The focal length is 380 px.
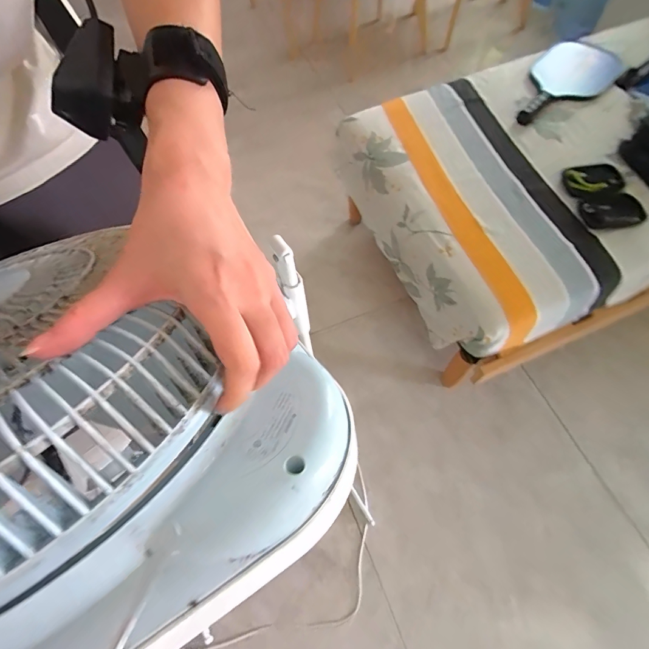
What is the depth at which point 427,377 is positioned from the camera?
109.1 cm

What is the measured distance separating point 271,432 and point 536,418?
985 mm

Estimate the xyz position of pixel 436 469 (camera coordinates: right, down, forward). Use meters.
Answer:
(0.283, 0.368, 0.965)

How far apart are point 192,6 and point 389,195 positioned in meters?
0.727

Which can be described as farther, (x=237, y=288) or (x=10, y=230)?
(x=10, y=230)

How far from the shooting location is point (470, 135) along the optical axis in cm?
97.6

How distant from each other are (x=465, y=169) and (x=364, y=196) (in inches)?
10.26

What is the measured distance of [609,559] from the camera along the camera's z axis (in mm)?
817

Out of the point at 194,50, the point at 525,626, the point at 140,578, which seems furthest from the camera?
the point at 525,626

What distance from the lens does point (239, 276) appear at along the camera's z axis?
19.2cm

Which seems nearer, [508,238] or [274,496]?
[274,496]

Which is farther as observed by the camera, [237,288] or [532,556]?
[532,556]

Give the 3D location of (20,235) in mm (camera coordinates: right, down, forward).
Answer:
(-281, -82, 351)

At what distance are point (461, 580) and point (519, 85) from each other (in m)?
1.245

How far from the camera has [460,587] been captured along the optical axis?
84.5 cm

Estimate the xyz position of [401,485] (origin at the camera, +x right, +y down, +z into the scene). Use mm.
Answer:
(190, 396, 936)

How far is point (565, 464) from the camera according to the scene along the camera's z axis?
92.9cm

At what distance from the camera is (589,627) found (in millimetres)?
788

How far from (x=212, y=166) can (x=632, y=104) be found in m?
1.300

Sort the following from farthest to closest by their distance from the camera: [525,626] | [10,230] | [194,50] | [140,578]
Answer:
[525,626] → [10,230] → [194,50] → [140,578]

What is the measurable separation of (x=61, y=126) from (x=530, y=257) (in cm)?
78.8

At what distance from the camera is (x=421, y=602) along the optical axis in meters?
0.835

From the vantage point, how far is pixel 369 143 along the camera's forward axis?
979 millimetres
